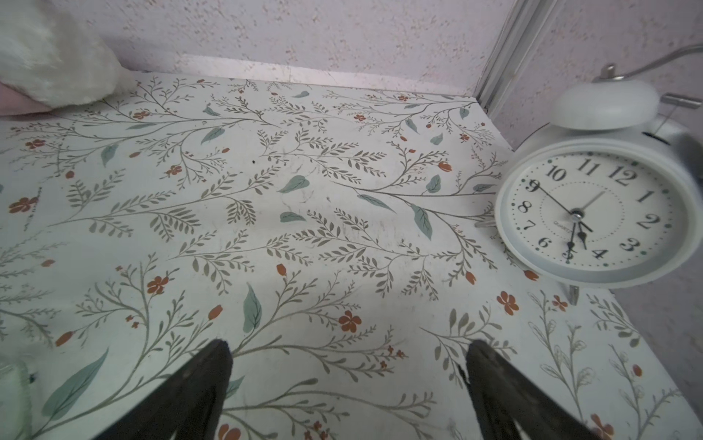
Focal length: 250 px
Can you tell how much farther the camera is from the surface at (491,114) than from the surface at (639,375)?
23.7 cm.
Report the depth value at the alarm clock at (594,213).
16.9 cm.
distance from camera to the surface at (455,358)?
16.9 cm.
